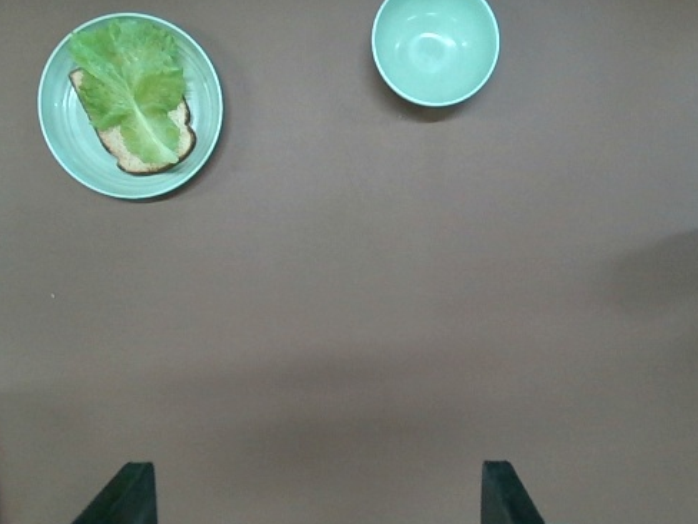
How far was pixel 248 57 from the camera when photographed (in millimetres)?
629

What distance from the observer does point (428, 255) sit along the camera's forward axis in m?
0.65

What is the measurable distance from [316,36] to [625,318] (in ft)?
1.61

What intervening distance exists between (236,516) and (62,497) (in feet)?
0.68

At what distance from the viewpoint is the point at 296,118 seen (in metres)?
0.63

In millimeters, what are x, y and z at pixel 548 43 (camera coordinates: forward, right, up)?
(635, 231, 252)

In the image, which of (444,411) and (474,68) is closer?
(474,68)

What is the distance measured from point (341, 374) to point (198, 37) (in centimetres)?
41.8

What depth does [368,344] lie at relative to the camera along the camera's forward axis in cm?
65.1

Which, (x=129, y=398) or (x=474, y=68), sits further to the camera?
(x=129, y=398)

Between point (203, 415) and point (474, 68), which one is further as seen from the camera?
point (203, 415)

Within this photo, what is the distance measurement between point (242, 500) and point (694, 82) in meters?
0.73

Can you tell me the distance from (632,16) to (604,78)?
0.08m

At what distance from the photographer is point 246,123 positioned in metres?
0.63

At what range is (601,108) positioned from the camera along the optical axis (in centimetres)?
64.1

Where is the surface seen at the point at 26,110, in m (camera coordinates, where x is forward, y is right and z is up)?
(0.627, -0.365, 0.171)

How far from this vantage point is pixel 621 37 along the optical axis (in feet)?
2.09

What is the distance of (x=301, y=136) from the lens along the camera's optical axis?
63.5 centimetres

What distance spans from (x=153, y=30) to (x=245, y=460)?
0.50 metres

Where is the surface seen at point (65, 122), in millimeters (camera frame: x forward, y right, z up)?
(616, -315, 155)

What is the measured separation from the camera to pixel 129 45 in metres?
0.59
